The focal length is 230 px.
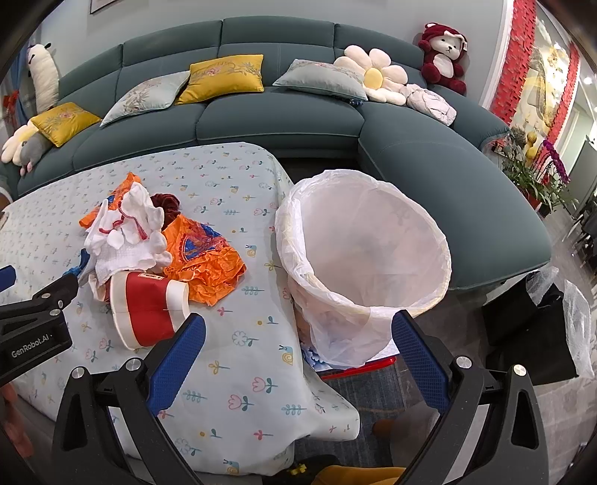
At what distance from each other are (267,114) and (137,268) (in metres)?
0.813

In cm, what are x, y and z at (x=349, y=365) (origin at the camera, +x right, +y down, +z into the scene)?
(6.8, 15.7, 28.5)

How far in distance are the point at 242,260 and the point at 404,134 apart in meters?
0.789

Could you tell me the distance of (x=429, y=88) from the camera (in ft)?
3.830

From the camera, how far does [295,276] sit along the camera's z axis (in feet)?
0.769

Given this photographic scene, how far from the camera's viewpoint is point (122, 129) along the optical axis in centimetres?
68.9

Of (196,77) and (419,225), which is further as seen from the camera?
(196,77)

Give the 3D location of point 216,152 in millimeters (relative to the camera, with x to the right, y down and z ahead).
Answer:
(-180, -214, 449)

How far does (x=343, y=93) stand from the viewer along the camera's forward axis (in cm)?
84.3

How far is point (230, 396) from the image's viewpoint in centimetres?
18.1

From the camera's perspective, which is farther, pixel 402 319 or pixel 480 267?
pixel 480 267

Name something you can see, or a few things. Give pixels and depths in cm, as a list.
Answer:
- bin (365, 254): 46.3 cm

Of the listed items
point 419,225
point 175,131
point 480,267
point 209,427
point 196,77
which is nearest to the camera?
point 209,427

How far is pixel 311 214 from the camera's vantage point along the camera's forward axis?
1.212 feet

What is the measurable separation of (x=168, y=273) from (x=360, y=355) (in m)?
0.256

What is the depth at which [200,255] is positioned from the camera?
25.0 centimetres

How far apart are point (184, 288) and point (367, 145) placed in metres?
0.842

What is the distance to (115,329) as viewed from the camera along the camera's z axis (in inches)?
7.79
